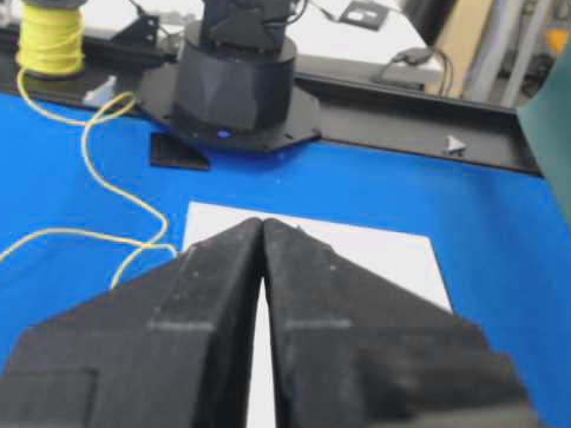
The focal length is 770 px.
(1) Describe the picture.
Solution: Dark gripper fingers are over a white square on a blue surface, with a black round base behind it and a yellow spool whose loose strand trails across the surface.
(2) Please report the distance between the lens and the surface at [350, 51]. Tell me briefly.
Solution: Close to 42.5in.
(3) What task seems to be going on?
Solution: Unclear; perhaps handling the yellow strand.
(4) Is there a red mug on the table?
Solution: No, there is no red mug in view.
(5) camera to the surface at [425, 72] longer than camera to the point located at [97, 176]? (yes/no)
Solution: yes
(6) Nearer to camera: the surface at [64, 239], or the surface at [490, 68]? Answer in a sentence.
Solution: The surface at [64, 239] is closest.
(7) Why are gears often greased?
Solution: Grease reduces friction and wear between the teeth.
